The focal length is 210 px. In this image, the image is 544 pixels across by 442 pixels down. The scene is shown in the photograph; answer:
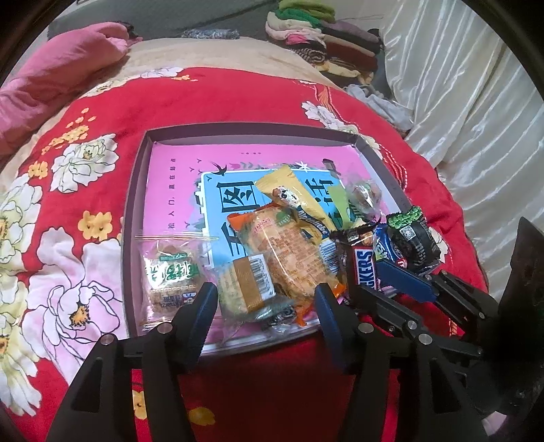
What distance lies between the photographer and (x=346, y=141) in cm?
28.6

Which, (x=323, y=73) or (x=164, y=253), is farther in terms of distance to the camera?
(x=323, y=73)

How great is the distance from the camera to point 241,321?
113 mm

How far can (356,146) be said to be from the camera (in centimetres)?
29.0

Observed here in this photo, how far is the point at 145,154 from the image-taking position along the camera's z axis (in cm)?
18.2

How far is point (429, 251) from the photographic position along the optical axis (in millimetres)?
161

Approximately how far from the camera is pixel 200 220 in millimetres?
181

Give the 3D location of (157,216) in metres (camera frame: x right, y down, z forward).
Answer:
(-0.100, -0.015, 0.170)

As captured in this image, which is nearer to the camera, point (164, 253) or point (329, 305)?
point (329, 305)

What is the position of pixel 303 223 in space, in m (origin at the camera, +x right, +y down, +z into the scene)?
(0.029, -0.008, 0.170)

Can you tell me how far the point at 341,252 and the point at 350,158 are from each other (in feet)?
0.615

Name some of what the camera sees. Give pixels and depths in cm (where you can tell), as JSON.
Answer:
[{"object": "small gold-labelled cracker pack", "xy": [247, 285], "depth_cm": 11.6}, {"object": "clear cookie pouch", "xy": [170, 272]}, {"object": "box", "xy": [136, 190], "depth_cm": 15.8}, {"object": "orange biscuit pack", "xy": [292, 251], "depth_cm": 15.7}, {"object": "red flowered blanket", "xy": [85, 112]}]

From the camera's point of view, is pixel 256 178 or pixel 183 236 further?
pixel 256 178

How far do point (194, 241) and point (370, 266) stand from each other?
0.129 meters

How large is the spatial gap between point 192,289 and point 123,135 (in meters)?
0.241

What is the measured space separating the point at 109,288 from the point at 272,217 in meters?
0.149

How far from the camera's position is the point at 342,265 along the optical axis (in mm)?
154

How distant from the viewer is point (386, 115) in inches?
42.12
